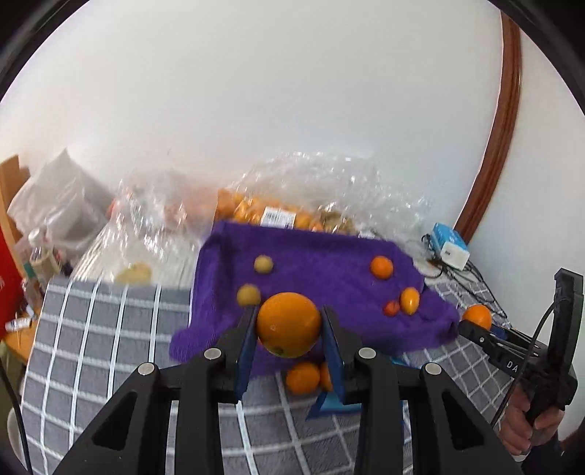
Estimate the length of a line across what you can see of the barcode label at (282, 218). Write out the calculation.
Physical size ≈ 5.7 cm
Endpoints: (262, 216), (294, 220)
Size in the image = √((294 - 262)² + (220 - 216)²) = 32 px
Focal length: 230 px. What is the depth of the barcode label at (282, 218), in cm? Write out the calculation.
Distance = focal length · physical size / size in the image = 230 · 5.7 / 32 = 41.0 cm
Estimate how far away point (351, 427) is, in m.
0.162
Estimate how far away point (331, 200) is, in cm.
44.4
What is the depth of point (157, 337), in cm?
19.1
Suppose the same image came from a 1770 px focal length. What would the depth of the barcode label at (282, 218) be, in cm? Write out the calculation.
Distance = focal length · physical size / size in the image = 1770 · 5.7 / 32 = 315.3 cm
